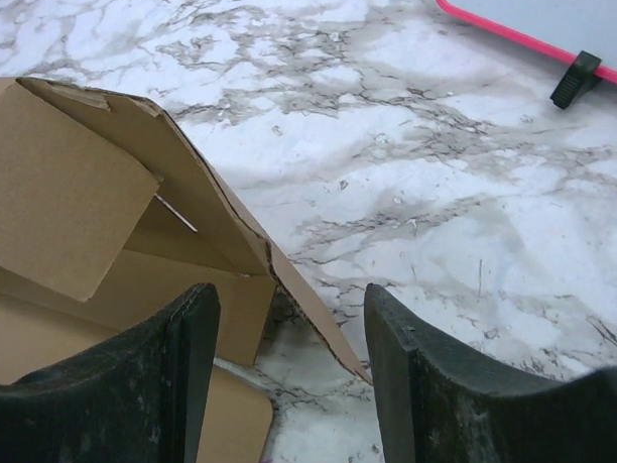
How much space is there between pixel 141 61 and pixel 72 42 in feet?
0.40

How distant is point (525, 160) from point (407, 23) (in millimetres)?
160

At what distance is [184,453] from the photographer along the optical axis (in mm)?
107

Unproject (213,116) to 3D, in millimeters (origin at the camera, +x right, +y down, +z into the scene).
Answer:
(-83, -100, 381)

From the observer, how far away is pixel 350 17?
0.38 m

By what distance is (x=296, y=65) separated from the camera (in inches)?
14.89

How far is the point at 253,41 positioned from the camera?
1.338ft

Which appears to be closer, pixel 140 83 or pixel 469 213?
pixel 469 213

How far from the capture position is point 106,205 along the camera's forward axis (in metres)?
0.15

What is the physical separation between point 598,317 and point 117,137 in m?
0.25

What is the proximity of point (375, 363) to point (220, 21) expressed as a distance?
411 millimetres

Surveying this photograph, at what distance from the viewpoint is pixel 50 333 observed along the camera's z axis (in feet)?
1.08

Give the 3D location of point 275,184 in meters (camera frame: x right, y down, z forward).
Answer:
(-0.025, -0.035, 0.330)

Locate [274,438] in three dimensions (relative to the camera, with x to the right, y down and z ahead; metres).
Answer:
(-0.020, 0.120, 0.252)

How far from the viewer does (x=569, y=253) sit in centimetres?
24.9

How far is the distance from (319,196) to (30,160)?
198 millimetres

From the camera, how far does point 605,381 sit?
0.03 meters

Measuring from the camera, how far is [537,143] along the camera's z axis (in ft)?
0.93

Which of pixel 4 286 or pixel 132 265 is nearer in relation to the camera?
pixel 132 265

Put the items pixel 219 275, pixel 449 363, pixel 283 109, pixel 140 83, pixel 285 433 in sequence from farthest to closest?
pixel 140 83
pixel 283 109
pixel 219 275
pixel 285 433
pixel 449 363

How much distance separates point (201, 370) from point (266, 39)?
0.35 metres

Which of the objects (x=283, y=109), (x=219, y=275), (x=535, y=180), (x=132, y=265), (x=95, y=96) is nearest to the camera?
(x=95, y=96)

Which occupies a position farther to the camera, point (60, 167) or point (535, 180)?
point (535, 180)
